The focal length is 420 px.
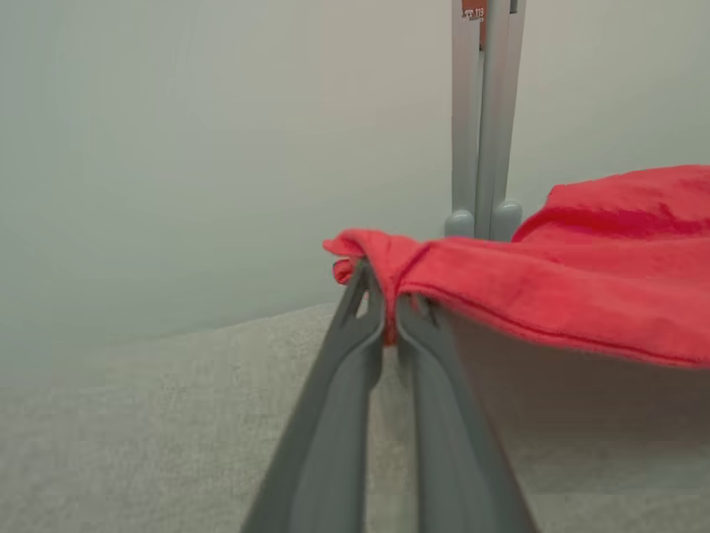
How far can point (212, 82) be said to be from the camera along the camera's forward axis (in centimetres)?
39.3

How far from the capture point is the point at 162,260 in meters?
0.502

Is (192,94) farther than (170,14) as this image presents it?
Yes

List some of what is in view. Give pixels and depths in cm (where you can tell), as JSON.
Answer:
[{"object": "red cloth", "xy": [679, 292]}, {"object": "grey post", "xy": [485, 81], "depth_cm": 43.1}]

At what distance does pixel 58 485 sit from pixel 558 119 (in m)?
0.532

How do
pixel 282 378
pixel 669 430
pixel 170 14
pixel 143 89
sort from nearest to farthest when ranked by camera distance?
pixel 669 430
pixel 282 378
pixel 170 14
pixel 143 89

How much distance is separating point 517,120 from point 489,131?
0.114 feet

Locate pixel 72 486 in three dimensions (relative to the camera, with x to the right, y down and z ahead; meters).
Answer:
(-0.115, 0.089, 0.171)

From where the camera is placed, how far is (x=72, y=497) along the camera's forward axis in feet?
0.547

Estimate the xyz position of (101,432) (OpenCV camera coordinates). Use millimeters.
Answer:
(-114, 75, 191)

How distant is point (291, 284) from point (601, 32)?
463mm

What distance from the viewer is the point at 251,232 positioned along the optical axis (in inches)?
19.54

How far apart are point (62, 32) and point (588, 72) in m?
0.525

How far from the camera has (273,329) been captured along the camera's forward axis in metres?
0.239

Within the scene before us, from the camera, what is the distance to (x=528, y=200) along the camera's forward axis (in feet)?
1.715

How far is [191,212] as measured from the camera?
0.472m

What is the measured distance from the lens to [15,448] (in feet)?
0.623

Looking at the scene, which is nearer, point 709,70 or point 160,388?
point 160,388
